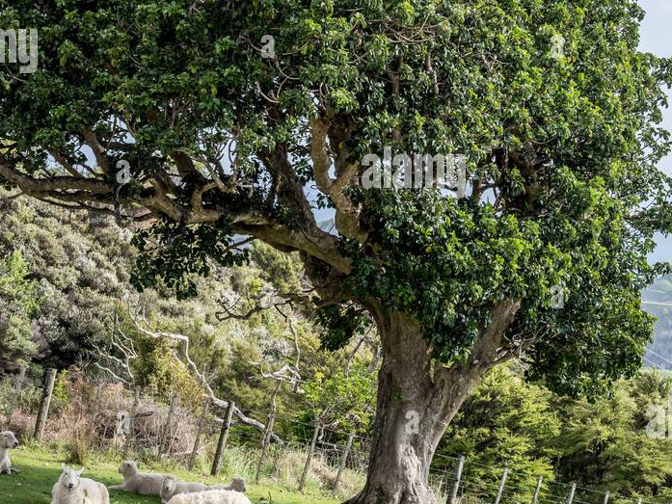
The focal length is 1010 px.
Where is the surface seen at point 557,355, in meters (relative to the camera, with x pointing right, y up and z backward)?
(4.10, -1.91, -18.60)

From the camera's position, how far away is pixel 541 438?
33.2 m

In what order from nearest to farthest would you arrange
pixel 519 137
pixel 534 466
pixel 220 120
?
pixel 220 120, pixel 519 137, pixel 534 466

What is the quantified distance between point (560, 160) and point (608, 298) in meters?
2.53

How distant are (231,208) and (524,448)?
17864 millimetres

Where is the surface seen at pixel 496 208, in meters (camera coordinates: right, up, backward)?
(2.80, 0.76, -17.60)

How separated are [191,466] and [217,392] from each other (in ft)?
49.7

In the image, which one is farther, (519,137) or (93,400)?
(93,400)

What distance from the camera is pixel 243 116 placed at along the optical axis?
46.7 ft

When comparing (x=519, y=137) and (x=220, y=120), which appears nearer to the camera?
(x=220, y=120)

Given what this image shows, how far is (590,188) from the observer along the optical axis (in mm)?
16436

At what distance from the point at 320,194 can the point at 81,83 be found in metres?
4.40

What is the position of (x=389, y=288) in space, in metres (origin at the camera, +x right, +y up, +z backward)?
(0.85, -0.58, -16.18)

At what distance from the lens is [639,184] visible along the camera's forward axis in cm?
1883

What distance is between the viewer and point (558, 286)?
16283 millimetres

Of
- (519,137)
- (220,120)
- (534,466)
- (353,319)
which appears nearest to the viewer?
(220,120)

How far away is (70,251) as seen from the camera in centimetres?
4267

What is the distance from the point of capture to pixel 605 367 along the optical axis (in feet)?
60.2

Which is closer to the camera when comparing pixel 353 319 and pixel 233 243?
pixel 233 243

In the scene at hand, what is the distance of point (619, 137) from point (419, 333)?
5125mm

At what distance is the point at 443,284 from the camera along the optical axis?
15538 mm

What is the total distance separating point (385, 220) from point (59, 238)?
2917 centimetres

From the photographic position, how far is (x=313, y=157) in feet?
53.4
